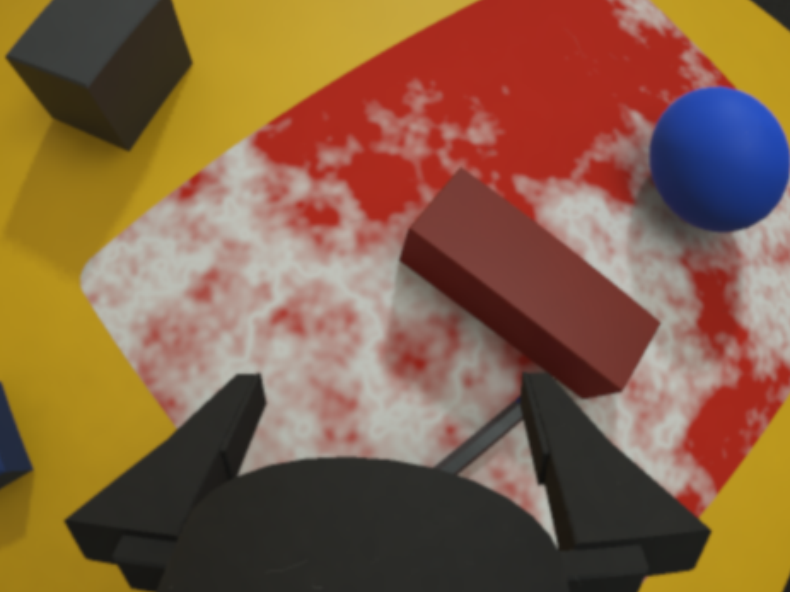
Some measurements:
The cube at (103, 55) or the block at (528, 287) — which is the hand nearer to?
block
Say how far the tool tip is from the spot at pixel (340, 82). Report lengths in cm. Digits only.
13.3
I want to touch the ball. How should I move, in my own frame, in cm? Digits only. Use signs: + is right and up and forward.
10.6, 4.7, 6.2
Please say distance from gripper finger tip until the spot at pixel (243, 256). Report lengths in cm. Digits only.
8.4
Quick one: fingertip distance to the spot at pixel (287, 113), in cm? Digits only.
12.3
